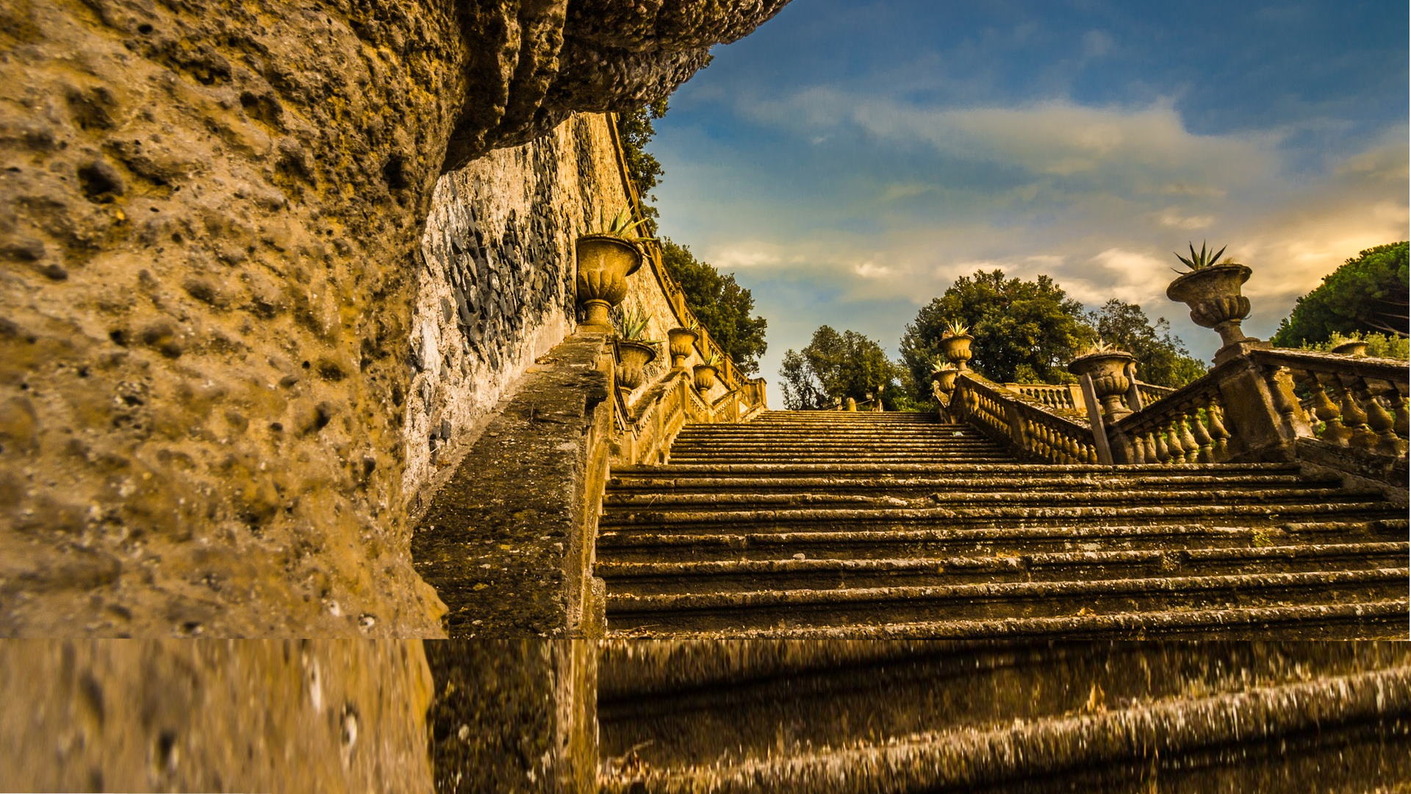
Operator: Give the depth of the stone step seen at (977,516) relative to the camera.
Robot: About 4.28m
